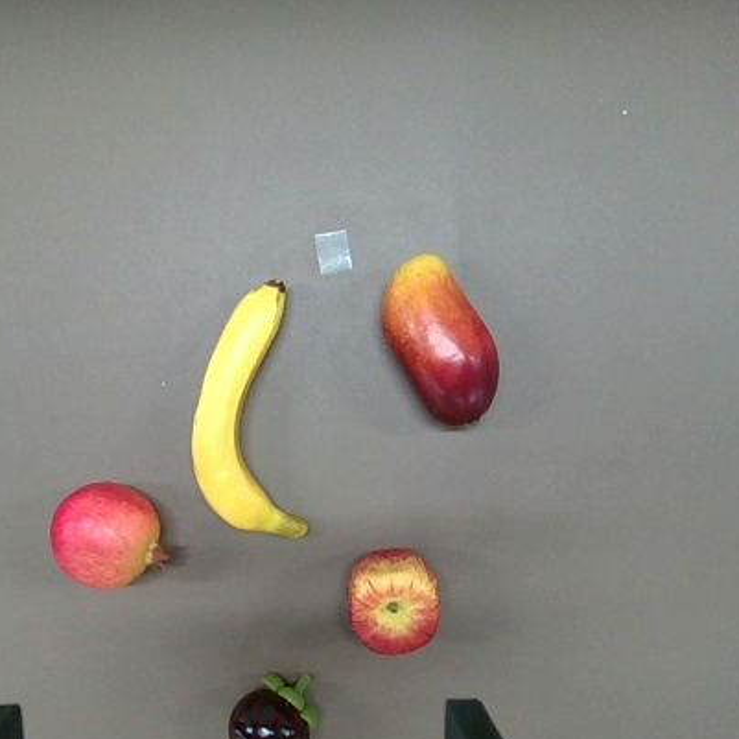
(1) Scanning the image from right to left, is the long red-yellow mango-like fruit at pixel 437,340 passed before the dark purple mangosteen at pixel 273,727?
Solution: yes
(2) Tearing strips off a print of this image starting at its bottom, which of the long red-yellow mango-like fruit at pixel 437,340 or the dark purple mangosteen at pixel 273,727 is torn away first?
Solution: the dark purple mangosteen
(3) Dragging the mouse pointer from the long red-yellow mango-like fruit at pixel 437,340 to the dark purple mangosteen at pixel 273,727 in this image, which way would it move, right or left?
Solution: left
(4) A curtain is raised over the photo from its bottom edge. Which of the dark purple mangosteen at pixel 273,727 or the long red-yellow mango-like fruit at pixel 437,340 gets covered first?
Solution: the dark purple mangosteen
